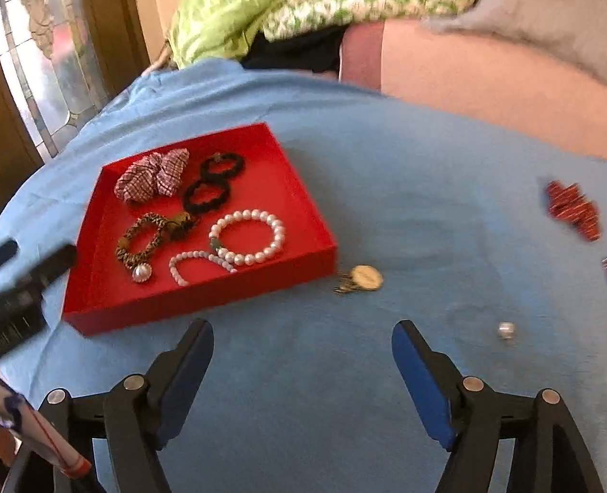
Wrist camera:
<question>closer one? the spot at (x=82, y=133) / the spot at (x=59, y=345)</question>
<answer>spot at (x=59, y=345)</answer>
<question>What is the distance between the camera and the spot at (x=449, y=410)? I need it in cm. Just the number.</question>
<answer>6.2</answer>
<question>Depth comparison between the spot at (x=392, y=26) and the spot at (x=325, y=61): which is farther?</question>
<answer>spot at (x=325, y=61)</answer>
